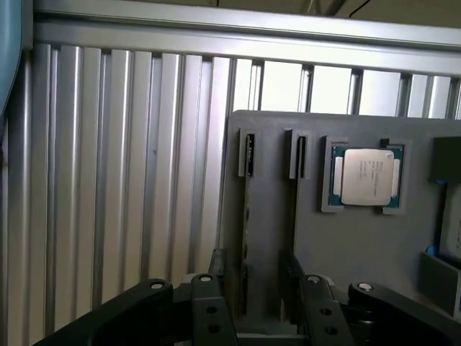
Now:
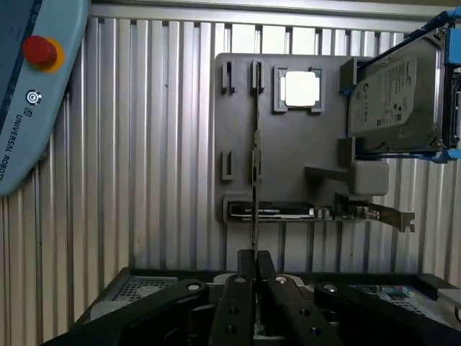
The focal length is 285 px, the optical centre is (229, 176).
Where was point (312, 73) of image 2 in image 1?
[390, 151]
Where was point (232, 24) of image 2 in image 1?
[261, 60]
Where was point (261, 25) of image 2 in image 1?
[309, 64]
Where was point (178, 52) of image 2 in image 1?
[173, 103]
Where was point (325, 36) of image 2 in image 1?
[410, 86]
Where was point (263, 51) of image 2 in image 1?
[309, 107]
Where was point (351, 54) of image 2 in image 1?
[452, 117]
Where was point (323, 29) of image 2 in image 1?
[407, 74]
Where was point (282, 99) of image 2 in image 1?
[336, 192]
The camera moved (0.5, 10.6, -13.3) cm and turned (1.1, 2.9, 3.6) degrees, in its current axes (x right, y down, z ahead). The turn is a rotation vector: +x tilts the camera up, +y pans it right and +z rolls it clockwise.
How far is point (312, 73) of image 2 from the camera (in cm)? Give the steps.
Same point in image 1: (390, 151)
Lens distortion: small
Without the rotation = (390, 151) rotated by (-1.1, -2.9, -3.6) degrees = (370, 148)
Parallax in y = 148 − 73 = 75 px
Pixels from centre = 148 − 176 = -28 px
Depth = (focal length × move down − pixels from centre × move ahead) / parallax = (285 × 10.6 − (-28) × (-13.3)) / 75 = (3021 − 372.4) / 75 = 2648.6 / 75 = 35.3 cm
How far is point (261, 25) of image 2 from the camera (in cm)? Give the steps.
Same point in image 1: (309, 64)
Lens distortion: small
Without the rotation = (309, 64) rotated by (-1.1, -2.9, -3.6) degrees = (286, 67)
Parallax in y = 67 − 25 = 42 px
Pixels from centre = 67 − 176 = -109 px
Depth = (focal length × move down − pixels from centre × move ahead) / parallax = (285 × 10.6 − (-109) × (-13.3)) / 42 = (3021 − 1449.7) / 42 = 1571.3 / 42 = 37.4 cm
